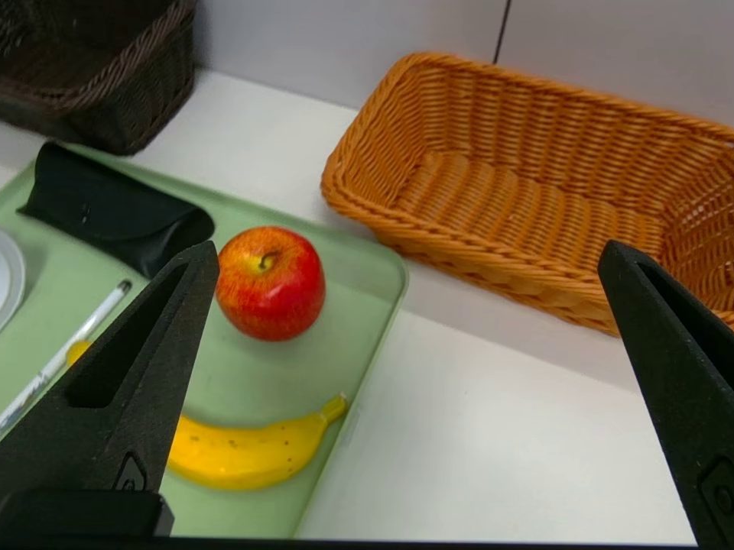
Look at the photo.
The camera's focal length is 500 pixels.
Looking through the camera, point (105, 246) is about 39.9 cm away.
In the comparison between point (324, 311) and point (86, 435), the closer to the camera is point (86, 435).
The z-distance from the camera to point (99, 234) is 39.6 cm.
The distance between the lens and point (150, 41) is 42.4 cm.
The extra depth of point (625, 86) over point (262, 464) is 9.7 cm.
Point (86, 435) and point (105, 246) are 37.8 cm apart.
